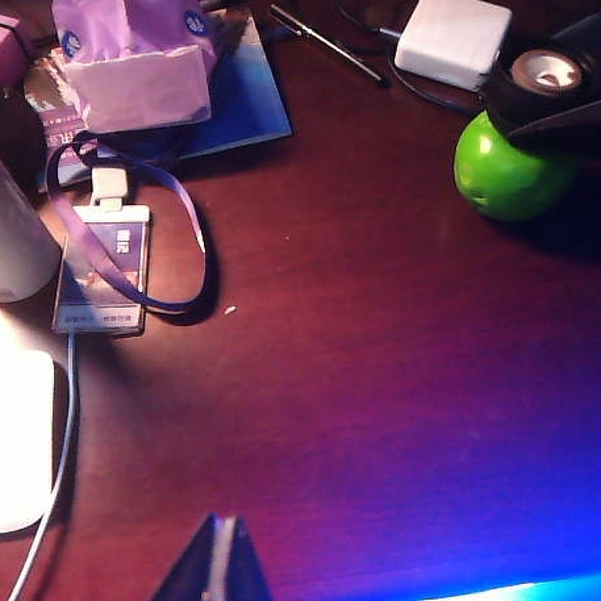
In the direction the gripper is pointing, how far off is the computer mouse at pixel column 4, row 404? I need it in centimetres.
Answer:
23.0 centimetres
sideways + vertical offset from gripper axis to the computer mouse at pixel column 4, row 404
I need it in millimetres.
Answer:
Left 168 millimetres; down 170 millimetres
